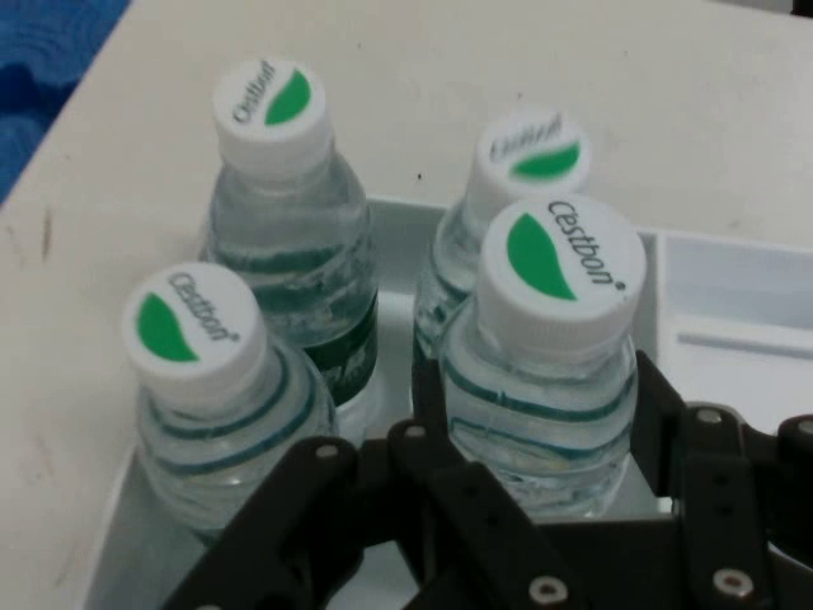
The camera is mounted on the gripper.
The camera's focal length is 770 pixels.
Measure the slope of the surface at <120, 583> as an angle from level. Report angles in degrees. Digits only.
88
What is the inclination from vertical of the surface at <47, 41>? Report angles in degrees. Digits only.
89
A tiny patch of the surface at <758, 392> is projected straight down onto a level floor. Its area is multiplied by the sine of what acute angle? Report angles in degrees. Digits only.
86
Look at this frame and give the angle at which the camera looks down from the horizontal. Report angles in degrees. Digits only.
60
